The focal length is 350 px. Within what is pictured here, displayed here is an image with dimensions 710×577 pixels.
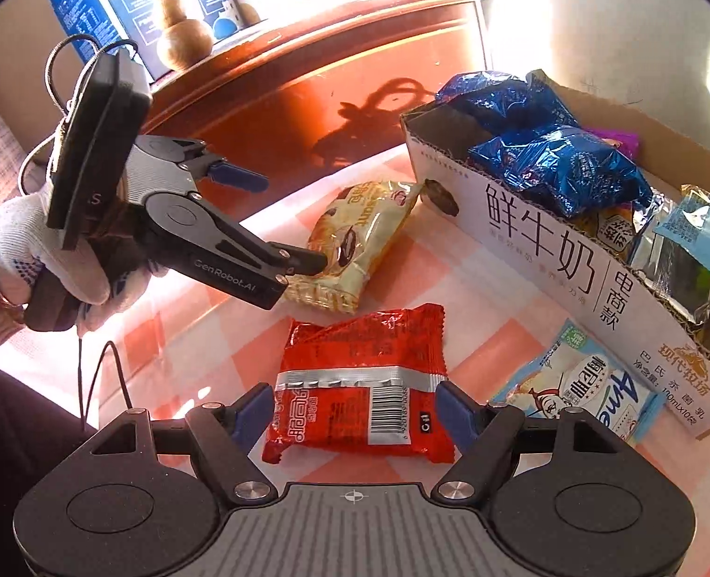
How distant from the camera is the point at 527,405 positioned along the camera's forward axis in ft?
0.51

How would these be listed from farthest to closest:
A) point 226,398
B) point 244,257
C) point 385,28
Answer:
point 385,28, point 226,398, point 244,257

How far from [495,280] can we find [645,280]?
105 mm

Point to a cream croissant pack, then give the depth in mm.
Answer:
(355, 233), 240 mm

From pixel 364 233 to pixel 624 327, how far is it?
174 millimetres

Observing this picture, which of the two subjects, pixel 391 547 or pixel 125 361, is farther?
pixel 125 361

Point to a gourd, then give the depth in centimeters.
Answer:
(182, 32), 22.8 centimeters

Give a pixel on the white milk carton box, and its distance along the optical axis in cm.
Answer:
[542, 242], 17.7 cm

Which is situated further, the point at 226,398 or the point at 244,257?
the point at 226,398

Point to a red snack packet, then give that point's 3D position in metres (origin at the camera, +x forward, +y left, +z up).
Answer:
(365,382), at (0.177, -0.005, -0.049)

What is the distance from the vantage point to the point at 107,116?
3.85 inches

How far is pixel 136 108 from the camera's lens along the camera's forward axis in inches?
4.13

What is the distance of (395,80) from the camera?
12.98 inches

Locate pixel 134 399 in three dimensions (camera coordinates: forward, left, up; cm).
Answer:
(25.7, 19.9, -9.8)

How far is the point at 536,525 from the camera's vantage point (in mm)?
41

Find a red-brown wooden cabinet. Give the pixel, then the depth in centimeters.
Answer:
(285, 98), 30.0 centimeters

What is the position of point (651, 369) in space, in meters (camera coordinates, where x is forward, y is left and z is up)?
(0.131, -0.158, -0.041)

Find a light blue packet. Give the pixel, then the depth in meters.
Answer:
[584,382], 0.147 meters

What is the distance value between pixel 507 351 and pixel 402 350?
0.214 ft

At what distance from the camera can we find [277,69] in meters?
0.28

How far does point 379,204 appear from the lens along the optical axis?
0.25 metres

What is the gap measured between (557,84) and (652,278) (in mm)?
252

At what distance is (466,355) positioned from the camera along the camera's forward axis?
7.76 inches
